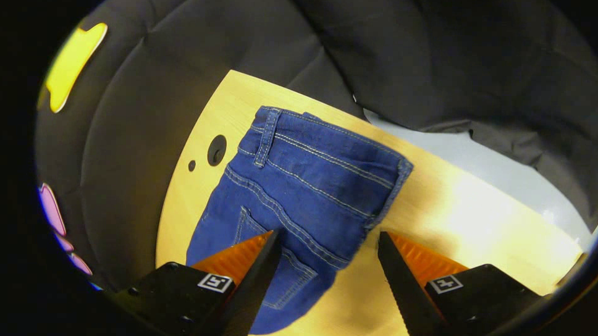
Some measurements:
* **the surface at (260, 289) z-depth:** 3.8 inches
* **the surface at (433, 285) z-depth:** 2.2 inches
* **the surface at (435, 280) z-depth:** 2.4 inches
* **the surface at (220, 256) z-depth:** 4.2 inches
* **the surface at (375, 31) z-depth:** 10.0 inches
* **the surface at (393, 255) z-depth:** 4.1 inches
